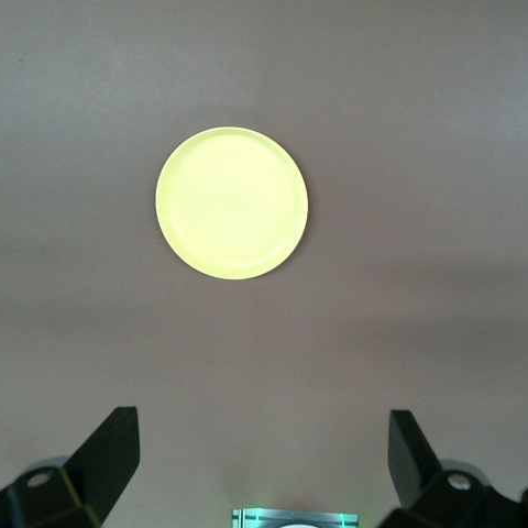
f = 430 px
- The yellow plate width (mm)?
= 186
- Please tell me the depth of the yellow plate as seen from the camera. (in mm)
= 528
